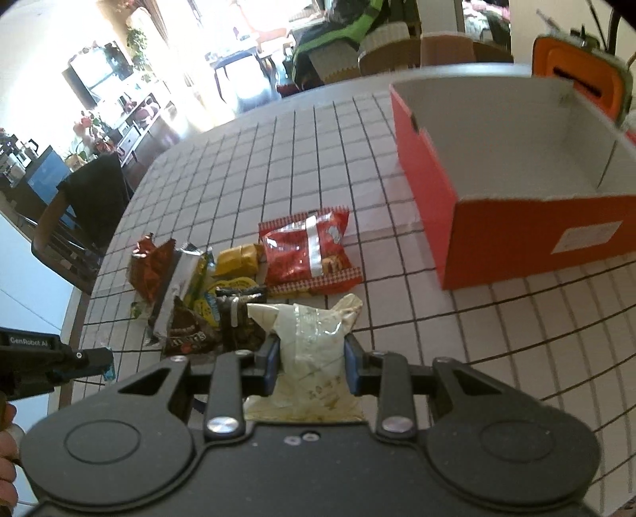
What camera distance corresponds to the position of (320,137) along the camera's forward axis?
430 millimetres

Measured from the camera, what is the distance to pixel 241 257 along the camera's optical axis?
308mm

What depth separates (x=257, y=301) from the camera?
25.4 centimetres

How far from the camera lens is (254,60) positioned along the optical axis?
2.843 meters

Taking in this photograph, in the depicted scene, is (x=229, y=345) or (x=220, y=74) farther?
(x=220, y=74)

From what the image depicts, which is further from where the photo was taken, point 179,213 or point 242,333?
point 179,213

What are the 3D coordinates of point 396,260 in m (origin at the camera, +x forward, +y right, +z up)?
(0.278, 0.081, 0.010)

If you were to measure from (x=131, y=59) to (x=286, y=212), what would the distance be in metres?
4.414

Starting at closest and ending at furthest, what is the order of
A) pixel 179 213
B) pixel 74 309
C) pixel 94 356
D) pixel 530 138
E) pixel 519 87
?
1. pixel 94 356
2. pixel 519 87
3. pixel 530 138
4. pixel 179 213
5. pixel 74 309

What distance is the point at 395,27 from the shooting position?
132.4 centimetres

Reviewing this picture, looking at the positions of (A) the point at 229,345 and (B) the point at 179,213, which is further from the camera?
(B) the point at 179,213

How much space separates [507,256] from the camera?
0.191 meters

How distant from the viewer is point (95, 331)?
351 mm

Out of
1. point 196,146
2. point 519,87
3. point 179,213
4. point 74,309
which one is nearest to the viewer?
point 519,87

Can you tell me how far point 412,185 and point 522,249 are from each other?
0.148m

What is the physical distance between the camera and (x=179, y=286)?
0.291 m

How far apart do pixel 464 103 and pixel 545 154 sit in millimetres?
141

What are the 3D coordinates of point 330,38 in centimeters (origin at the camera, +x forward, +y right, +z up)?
(133.1, 10.4, 134.4)

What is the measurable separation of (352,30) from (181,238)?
165.3 cm

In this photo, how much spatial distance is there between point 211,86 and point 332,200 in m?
3.915

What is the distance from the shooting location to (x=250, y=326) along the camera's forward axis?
0.251 m

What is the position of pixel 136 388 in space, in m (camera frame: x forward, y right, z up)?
(0.068, -0.050, -0.033)

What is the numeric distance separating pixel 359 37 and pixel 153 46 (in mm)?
3407
